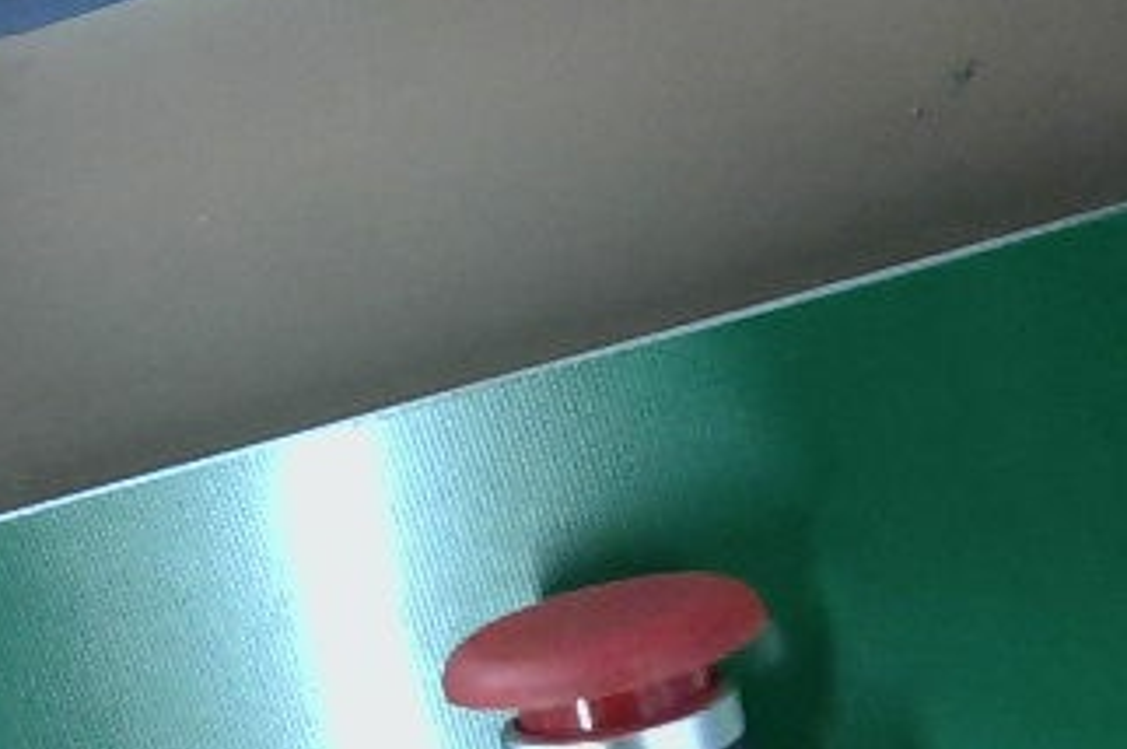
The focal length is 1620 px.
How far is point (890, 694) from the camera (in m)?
0.21
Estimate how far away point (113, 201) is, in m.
0.29
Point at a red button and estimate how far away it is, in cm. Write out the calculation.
Pixel: (624, 652)
Edges: (445, 691), (761, 628)
Size in pixels = √((761 − 445)² + (691 − 628)²) = 322 px
Physical size ≈ 3.9 cm
Distance = focal length × physical size ÷ size in pixels = 1620 × 3.9 ÷ 322 = 19.6 cm
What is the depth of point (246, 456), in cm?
21.8
